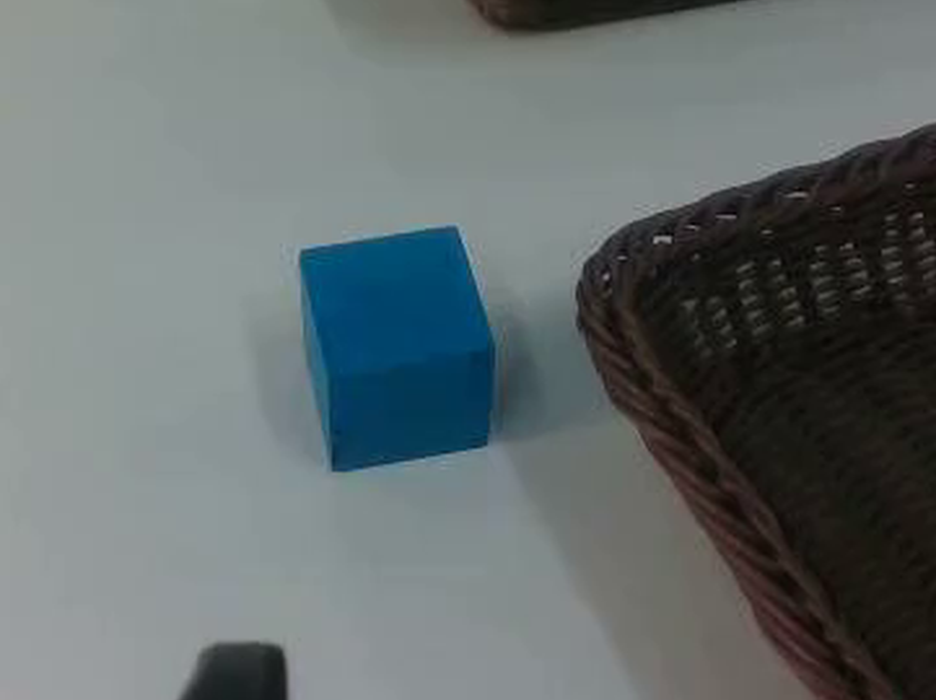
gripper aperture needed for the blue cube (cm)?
5.2
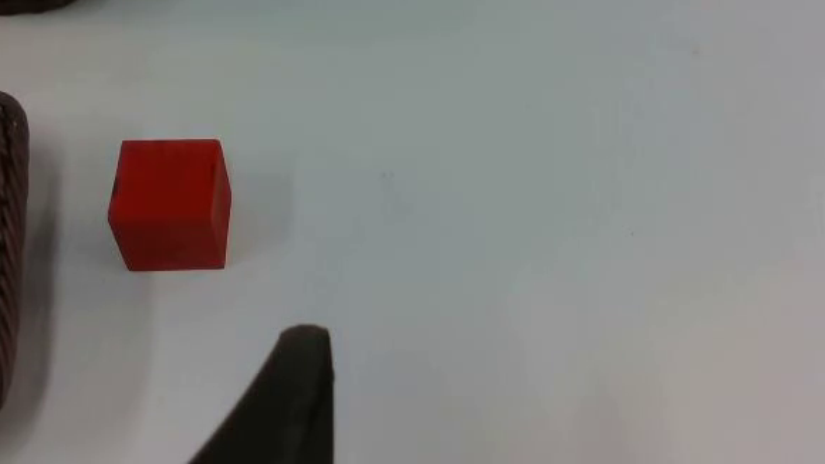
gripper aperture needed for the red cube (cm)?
6.2
